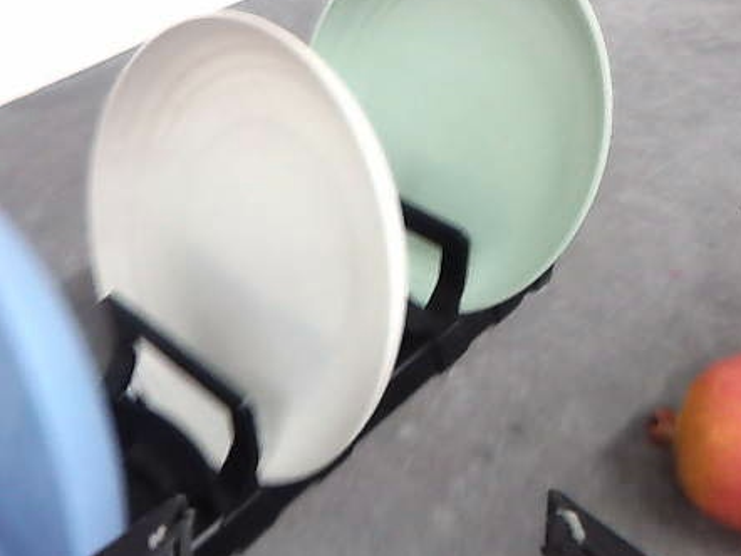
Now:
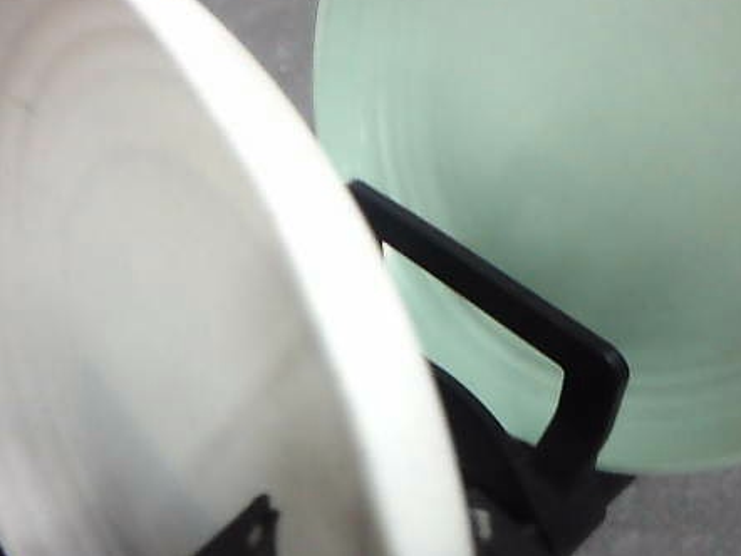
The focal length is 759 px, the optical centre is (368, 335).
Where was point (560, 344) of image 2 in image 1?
[436, 233]
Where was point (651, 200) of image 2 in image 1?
[480, 168]
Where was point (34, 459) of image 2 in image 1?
[150, 308]
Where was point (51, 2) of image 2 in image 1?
[214, 53]
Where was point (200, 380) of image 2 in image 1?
[270, 223]
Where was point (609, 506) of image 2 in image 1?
[471, 342]
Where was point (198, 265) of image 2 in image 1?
[272, 167]
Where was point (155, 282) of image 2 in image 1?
[247, 181]
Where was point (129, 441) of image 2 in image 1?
[222, 273]
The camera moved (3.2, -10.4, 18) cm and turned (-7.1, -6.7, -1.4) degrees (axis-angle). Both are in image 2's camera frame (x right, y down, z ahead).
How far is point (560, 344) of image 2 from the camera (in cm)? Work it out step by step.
In image 1: (436, 233)
Lens distortion: small
With the camera's turn undone = (436, 233) rotated by (7.1, 6.7, 1.4) degrees = (534, 135)
Disparity in y = 135 − 344 = -209 px
Pixels from centre = 135 − 335 = -200 px
Depth = (focal length × move down − pixels from centre × move ahead) / disparity = (759 × (-10.4) − (-200) × 18) / (-209) = (-7893.6 − (-3600)) / (-209) = -4293.6 / (-209) = 20.5 cm
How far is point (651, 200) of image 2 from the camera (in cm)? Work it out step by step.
In image 1: (480, 168)
Lens distortion: small
With the camera's turn undone = (480, 168) rotated by (7.1, 6.7, 1.4) degrees = (584, 64)
Disparity in y = 64 − 200 = -136 px
Pixels from centre = 64 − 335 = -271 px
Depth = (focal length × move down − pixels from centre × move ahead) / disparity = (759 × (-10.4) − (-271) × 18) / (-136) = (-7893.6 − (-4878)) / (-136) = -3015.6 / (-136) = 22.2 cm
